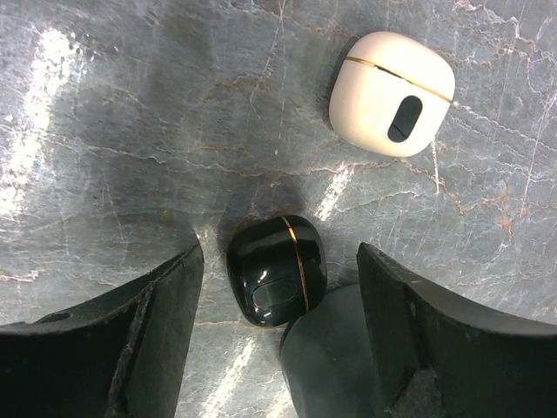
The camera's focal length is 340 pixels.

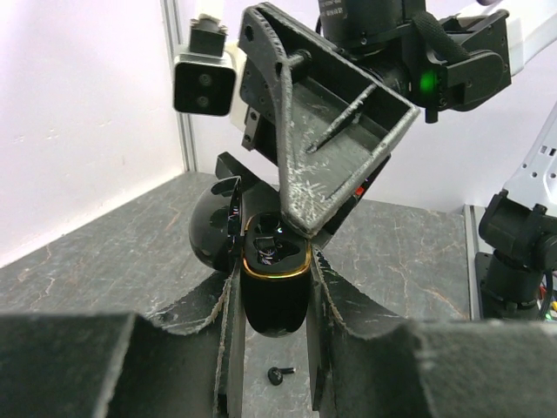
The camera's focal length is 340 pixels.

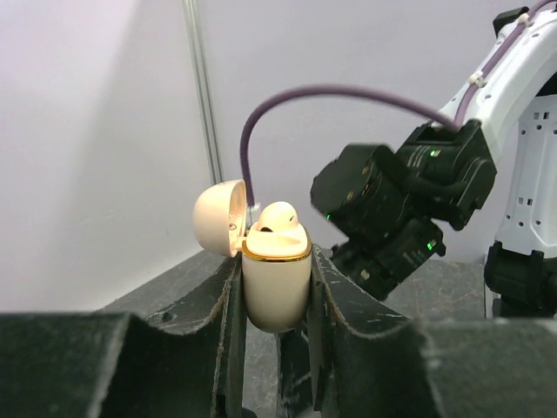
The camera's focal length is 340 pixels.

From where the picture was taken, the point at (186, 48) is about 92.7 cm away.
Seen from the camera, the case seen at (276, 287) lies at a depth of 10.1 cm.
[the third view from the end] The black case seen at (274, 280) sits 14.5 cm from the camera.
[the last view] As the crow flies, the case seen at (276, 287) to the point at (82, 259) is 74.7 cm.
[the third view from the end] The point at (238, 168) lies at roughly 14.3 cm from the camera.
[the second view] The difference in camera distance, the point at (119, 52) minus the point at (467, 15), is 45.2 cm.
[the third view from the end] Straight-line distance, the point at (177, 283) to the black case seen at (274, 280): 4.5 cm.
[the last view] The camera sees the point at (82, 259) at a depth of 71.2 cm.
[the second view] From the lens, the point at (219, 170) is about 25.0 cm away.
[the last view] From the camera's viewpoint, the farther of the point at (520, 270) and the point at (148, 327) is the point at (520, 270).
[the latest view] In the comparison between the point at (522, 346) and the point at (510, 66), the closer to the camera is the point at (522, 346).
